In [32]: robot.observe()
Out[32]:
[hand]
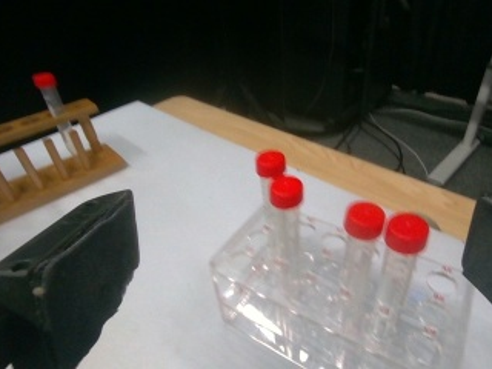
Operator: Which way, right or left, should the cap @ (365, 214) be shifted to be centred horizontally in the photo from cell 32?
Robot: Left
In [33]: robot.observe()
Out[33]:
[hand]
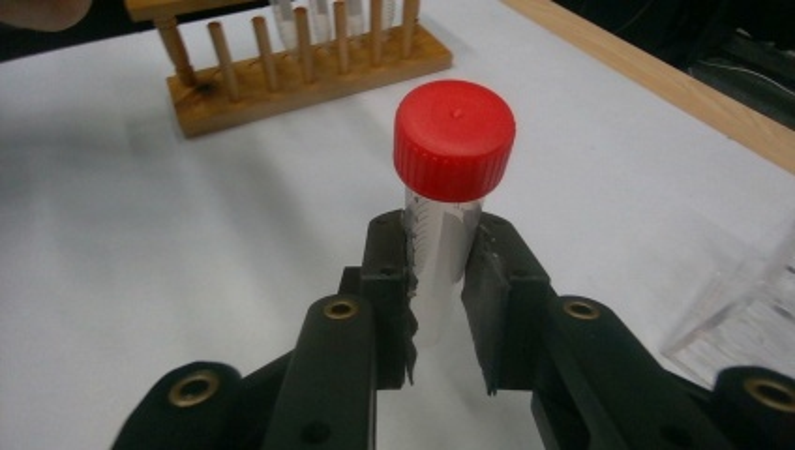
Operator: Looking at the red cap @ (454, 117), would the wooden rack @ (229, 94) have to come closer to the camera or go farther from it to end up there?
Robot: Closer
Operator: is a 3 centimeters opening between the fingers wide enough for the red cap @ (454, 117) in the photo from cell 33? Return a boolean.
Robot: True
